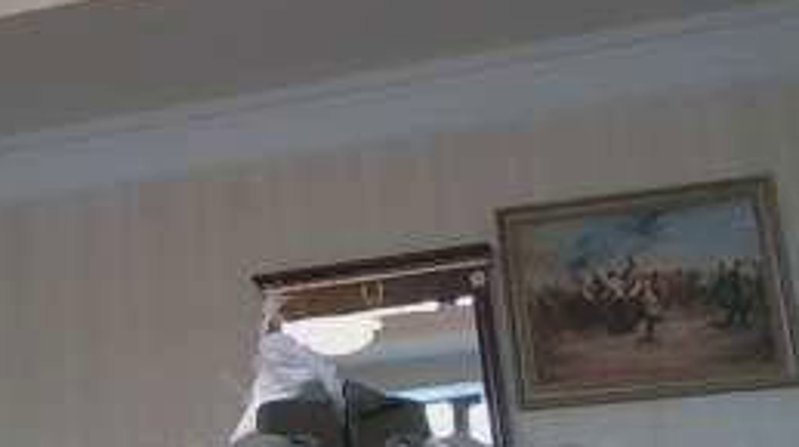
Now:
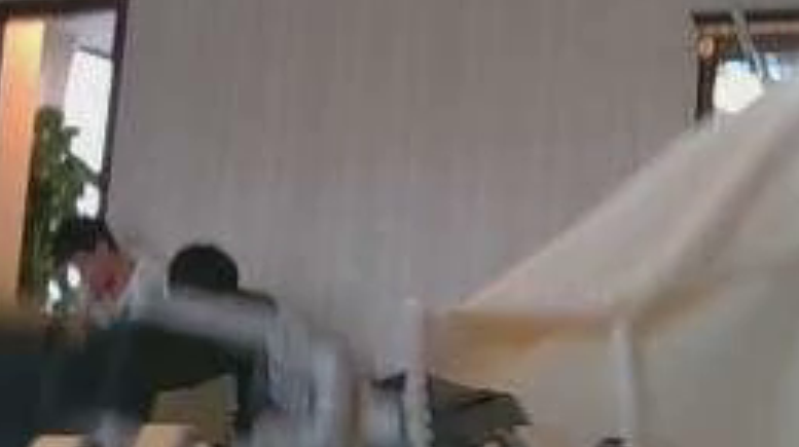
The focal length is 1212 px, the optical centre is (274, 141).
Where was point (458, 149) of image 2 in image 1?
[41, 435]
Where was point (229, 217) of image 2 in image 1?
out of view
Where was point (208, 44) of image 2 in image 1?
out of view
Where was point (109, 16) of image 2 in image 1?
out of view
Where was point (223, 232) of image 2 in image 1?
out of view
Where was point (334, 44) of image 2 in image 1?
out of view
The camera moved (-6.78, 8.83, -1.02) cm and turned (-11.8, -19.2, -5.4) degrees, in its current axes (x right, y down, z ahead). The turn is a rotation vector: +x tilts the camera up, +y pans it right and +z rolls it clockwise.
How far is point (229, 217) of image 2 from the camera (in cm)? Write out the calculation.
In image 1: out of view, so can't triangulate
Depth by eye ~ 468.6 cm
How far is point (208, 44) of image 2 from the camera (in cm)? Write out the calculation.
In image 1: out of view, so can't triangulate
Depth by eye ~ 485.0 cm
